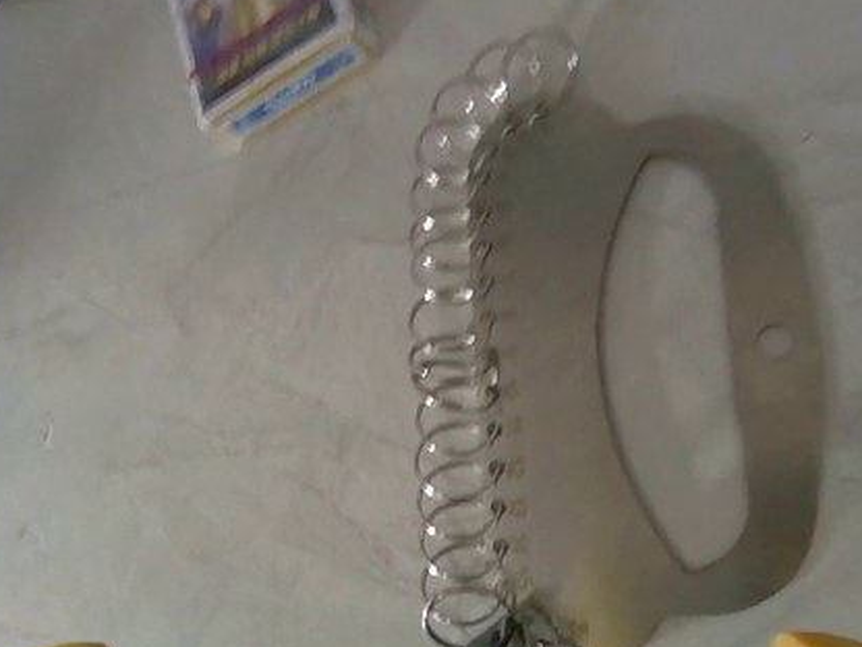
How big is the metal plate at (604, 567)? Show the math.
Real size: about 12.4 cm
Opposite edges: (635, 127), (681, 615)
Apparent size = sqrt((681 - 635)^2 + (615 - 127)^2) = 490 px
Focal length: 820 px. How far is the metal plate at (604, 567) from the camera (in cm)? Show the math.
Depth = focal length * real size / apparent size = 820 * 12.4 / 490 = 20.8 cm
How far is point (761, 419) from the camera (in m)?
0.191
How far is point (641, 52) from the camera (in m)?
0.217
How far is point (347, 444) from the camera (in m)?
0.240
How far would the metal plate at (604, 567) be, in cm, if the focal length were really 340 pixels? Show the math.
Depth = focal length * real size / apparent size = 340 * 12.4 / 490 = 8.6 cm
